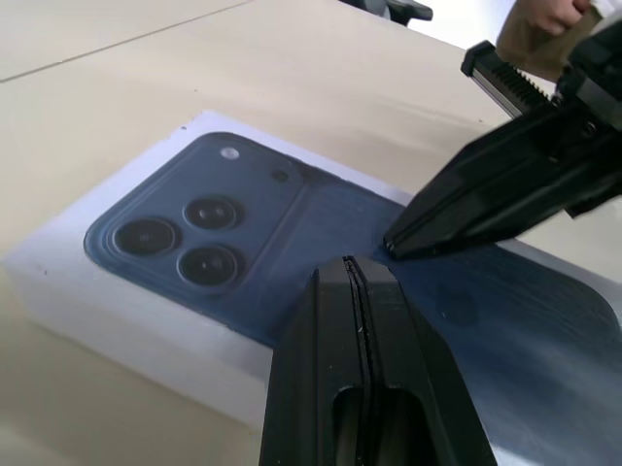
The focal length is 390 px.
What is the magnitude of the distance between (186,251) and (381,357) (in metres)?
0.07

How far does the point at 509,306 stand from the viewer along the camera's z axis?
0.400 feet

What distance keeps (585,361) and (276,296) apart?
9.6cm

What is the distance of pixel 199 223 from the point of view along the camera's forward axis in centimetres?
11.4

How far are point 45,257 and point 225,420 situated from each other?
6.4 cm

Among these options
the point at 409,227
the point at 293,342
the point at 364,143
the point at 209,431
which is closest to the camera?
the point at 293,342

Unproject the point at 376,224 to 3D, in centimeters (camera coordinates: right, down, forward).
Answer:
(2.2, -0.3, 13.6)

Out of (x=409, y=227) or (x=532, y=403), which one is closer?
(x=532, y=403)

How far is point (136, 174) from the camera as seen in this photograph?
12.2 centimetres

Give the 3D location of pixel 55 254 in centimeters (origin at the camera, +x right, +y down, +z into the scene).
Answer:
(-6.6, 0.6, 9.7)

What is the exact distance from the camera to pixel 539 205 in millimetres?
113

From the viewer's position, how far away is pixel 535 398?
10.2cm

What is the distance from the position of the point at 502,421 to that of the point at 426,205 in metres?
0.07

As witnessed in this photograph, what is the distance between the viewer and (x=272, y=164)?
14.6 cm

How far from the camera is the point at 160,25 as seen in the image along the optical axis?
11.47 inches

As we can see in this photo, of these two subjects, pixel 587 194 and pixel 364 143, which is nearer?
pixel 587 194

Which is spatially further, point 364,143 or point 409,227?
point 364,143

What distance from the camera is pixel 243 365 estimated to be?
3.48 inches

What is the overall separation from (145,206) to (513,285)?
0.399 ft

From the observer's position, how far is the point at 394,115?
28.0cm

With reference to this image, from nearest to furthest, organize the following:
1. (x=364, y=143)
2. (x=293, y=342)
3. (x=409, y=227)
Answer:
(x=293, y=342), (x=409, y=227), (x=364, y=143)

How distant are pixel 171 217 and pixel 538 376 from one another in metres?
0.12

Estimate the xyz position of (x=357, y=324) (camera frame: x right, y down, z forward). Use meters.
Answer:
(0.008, 0.016, 0.067)
